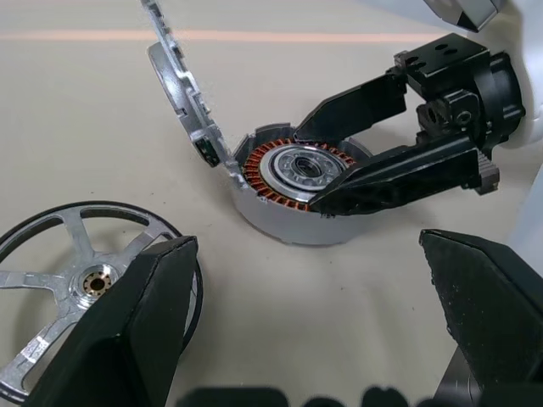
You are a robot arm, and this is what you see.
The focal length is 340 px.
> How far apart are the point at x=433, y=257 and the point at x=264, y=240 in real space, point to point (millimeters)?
90 millimetres.
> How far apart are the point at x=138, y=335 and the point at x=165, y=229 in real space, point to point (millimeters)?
89 millimetres.
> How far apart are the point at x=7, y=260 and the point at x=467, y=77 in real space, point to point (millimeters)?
209 millimetres.
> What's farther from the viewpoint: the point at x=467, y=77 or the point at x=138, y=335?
The point at x=467, y=77.
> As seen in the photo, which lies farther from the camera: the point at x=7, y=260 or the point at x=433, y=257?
The point at x=7, y=260.
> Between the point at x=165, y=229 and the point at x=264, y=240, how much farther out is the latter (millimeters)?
25 millimetres.
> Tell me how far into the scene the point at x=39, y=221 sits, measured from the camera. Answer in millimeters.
131 millimetres.
